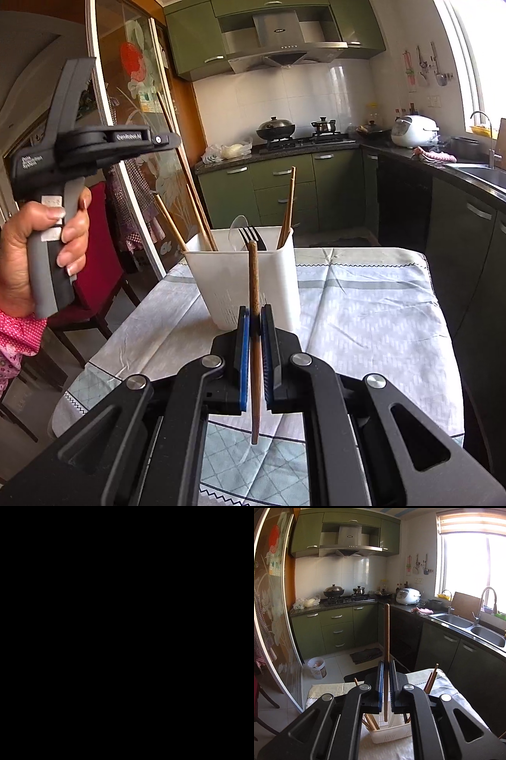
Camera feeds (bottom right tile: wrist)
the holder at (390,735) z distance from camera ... 0.6ft.
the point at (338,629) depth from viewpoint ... 5.4ft.
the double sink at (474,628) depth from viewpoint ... 2.8ft.
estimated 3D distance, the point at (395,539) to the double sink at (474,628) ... 6.1ft.
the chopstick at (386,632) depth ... 0.4ft.
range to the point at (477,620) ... 2.9ft.
